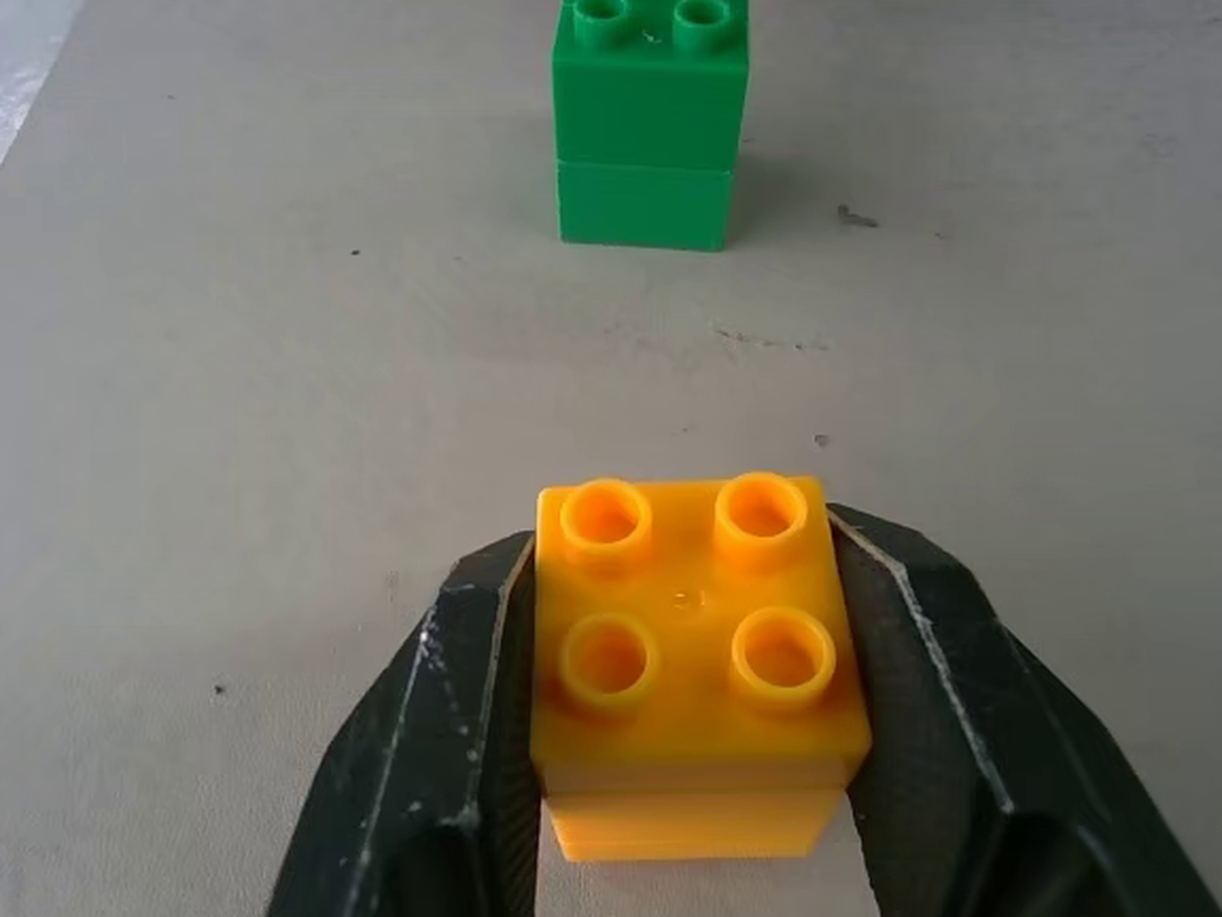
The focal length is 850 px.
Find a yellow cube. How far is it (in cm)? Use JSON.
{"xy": [692, 663], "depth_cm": 8.4}
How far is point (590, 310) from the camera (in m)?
0.148
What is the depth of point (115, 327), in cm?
14.6
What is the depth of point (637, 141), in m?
0.142
